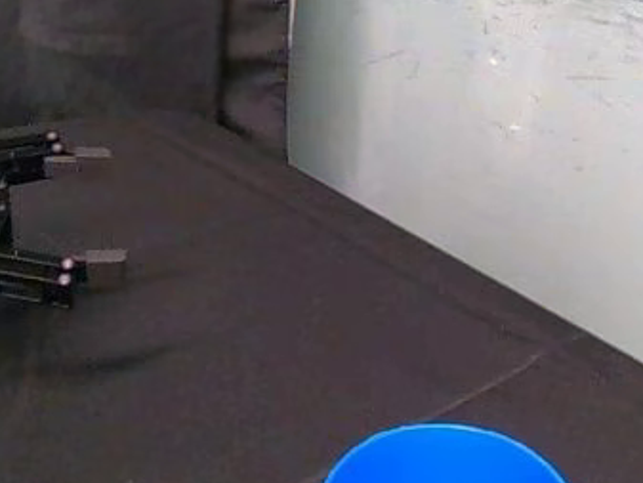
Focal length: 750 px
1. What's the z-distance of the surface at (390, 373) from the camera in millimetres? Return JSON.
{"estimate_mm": 439}
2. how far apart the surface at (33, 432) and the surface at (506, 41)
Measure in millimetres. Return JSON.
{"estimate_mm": 648}
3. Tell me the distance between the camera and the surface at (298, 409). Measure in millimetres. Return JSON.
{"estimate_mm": 409}
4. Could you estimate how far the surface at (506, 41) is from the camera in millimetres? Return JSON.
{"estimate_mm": 835}
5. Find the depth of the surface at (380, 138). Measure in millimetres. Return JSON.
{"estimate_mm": 1065}
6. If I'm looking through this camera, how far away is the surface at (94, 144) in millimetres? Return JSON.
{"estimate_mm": 773}
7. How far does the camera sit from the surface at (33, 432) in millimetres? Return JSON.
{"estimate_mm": 391}
